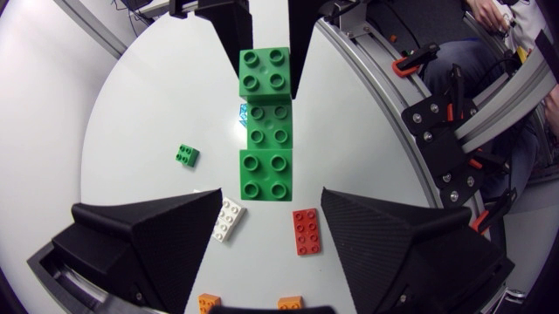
What's the depth of pixel (119, 143) in this frame?
Options: 1217 millimeters | 715 millimeters | 2071 millimeters | 420 millimeters
-> 420 millimeters
Where along the depth axis is the white brick at (230, 217), counting from the camera?
Options: 530 millimeters | 260 millimeters
-> 260 millimeters
Not the pixel distance, the real one: how far is the white brick at (230, 217) from pixel (236, 265)?
Options: 45 millimeters | 81 millimeters | 146 millimeters
-> 81 millimeters
Estimate depth: pixel (236, 265).
Options: 541 millimeters | 255 millimeters
-> 255 millimeters
distance camera pixel (402, 14)
Options: 1142 millimeters | 570 millimeters | 2286 millimeters | 4575 millimeters
-> 1142 millimeters
